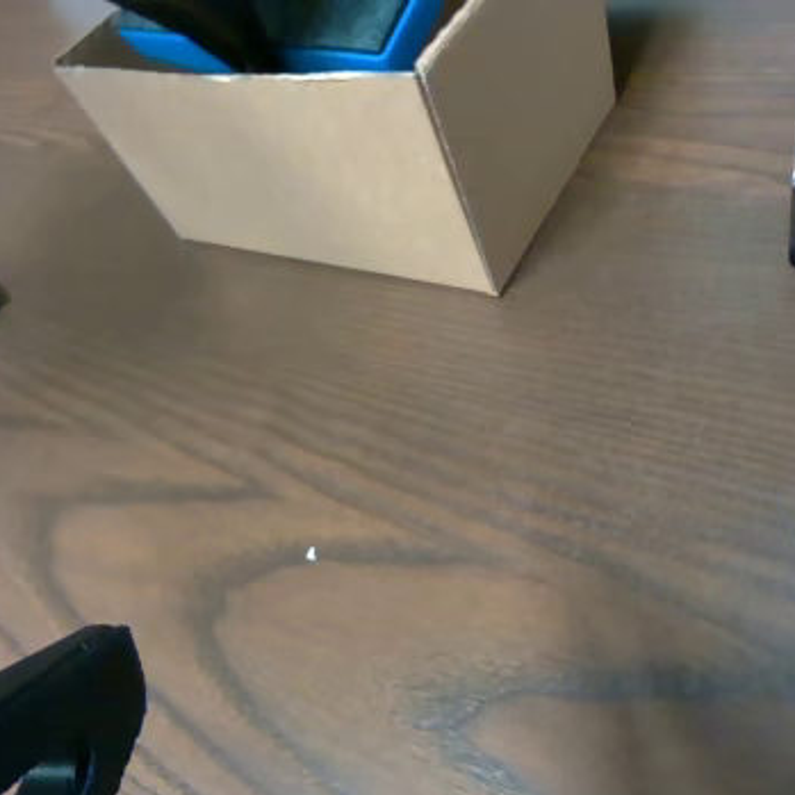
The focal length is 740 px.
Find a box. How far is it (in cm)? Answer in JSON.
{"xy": [372, 171], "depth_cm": 26.1}
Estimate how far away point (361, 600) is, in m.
0.234
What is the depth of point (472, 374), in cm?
27.9
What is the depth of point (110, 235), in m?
0.408
